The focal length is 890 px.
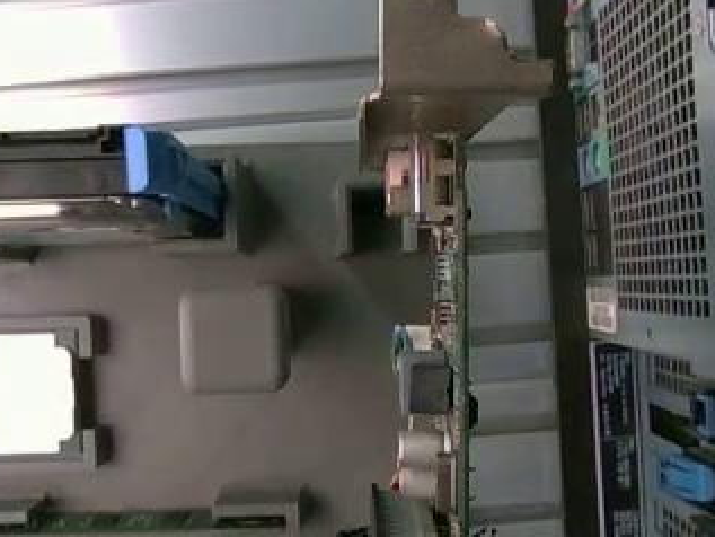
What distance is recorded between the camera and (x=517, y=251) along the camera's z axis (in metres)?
0.388

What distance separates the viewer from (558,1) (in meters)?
0.368

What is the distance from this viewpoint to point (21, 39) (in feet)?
1.283

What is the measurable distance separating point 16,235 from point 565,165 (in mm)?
215

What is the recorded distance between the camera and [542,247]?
15.23 inches

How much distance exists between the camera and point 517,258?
0.387m

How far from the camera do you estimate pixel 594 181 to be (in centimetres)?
35.1

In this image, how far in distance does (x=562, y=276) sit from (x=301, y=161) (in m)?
0.121

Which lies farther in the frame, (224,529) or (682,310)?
(224,529)

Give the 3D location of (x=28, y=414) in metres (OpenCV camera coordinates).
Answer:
(-0.136, 0.060, 0.365)

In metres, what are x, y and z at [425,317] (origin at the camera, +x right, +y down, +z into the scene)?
(0.029, 0.021, 0.383)

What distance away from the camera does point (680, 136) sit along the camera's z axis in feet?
0.854

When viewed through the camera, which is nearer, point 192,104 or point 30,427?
point 30,427

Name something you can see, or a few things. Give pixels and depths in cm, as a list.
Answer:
- metal bracket (443, 75): 13.1 cm

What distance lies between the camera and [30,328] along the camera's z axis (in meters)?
0.369

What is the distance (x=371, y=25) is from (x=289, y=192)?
0.080m

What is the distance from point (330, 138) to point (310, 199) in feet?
0.093

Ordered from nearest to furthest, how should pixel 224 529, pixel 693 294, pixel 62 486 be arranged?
1. pixel 693 294
2. pixel 224 529
3. pixel 62 486
